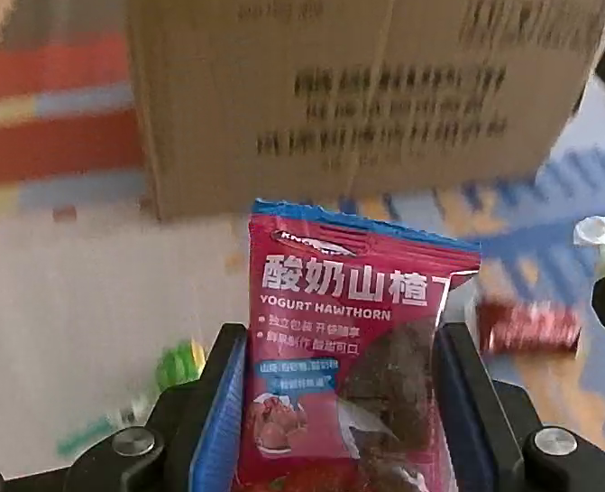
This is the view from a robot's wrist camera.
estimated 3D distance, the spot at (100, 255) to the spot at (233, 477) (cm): 19
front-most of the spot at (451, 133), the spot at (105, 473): spot at (105, 473)
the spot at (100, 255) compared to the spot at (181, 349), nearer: spot at (181, 349)
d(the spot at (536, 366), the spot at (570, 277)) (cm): 6
